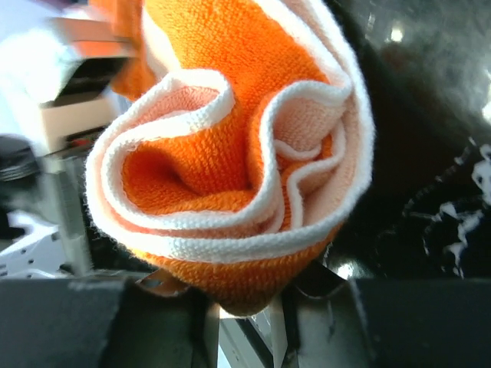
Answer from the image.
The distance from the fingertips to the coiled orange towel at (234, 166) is 8.1 cm.
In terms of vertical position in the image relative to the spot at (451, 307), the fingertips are further up.
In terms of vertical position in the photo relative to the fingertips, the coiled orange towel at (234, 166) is further up.
